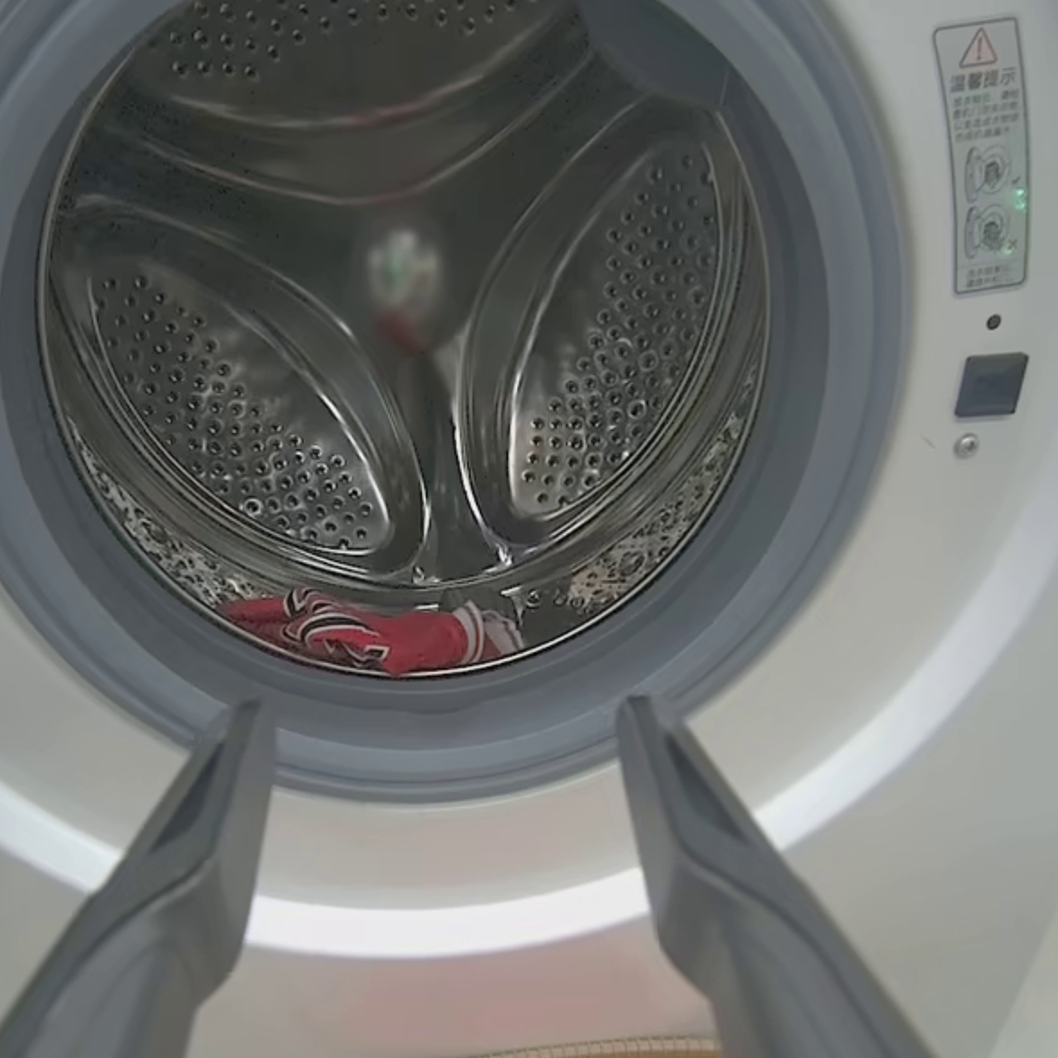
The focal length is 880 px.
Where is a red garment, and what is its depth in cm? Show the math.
Pixel: (313, 625)
Opposite edges: (235, 621), (519, 647)
Size in pixels = √((519 - 235)² + (647 - 621)²) = 285 px
Real size ≈ 12.0 cm
Depth = focal length × real size / size in pixels = 880 × 12.0 / 285 = 37.1 cm
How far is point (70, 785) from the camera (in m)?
0.358
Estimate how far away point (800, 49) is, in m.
0.251
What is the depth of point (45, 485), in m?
0.312
